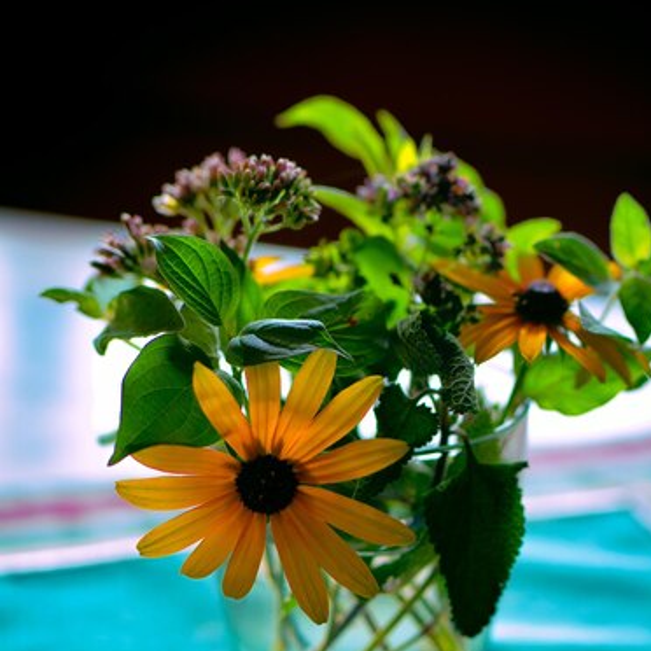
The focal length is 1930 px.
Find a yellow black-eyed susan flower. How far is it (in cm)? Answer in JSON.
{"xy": [272, 483], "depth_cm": 46.8}
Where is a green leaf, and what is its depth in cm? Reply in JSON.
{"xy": [476, 536], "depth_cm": 49.6}
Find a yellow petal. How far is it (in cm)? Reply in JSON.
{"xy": [174, 490], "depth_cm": 46.5}
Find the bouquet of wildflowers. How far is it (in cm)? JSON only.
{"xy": [361, 364], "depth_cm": 48.7}
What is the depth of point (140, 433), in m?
0.470
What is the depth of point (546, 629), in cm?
69.6
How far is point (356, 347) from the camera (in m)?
0.488
